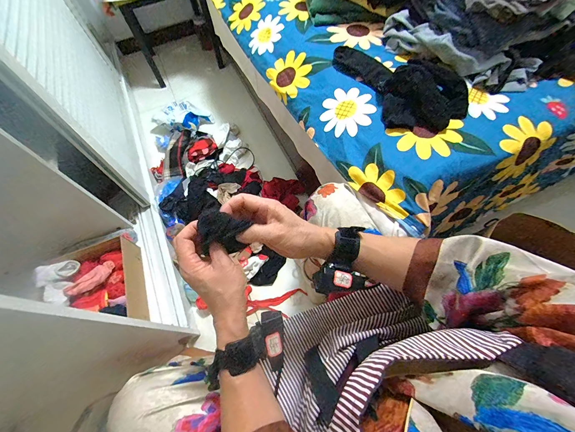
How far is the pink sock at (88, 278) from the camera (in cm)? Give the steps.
Endpoints: (68, 296), (114, 263)
True size ≈ 17.8 cm
Apparent size = √((114 − 68)² + (296 − 263)²) = 57 px
Focal length ≈ 260 px
Distance = focal length × true size ÷ apparent size = 260 × 17.8 ÷ 57 = 81.2 cm
